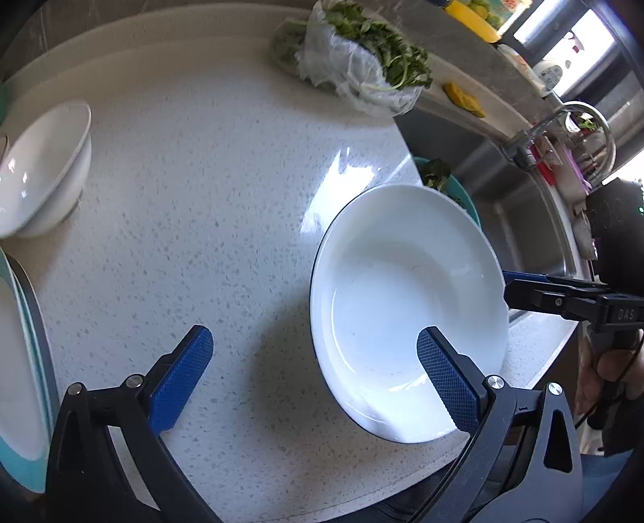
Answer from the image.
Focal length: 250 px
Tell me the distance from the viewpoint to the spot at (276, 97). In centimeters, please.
25.9 centimeters
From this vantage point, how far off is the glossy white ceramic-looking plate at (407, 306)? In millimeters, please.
188 millimeters
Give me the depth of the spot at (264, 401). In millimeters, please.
160 millimeters
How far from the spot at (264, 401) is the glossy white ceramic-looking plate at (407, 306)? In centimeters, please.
13.4 centimeters
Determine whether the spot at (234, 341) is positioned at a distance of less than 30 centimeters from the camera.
yes
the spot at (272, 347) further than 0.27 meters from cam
no
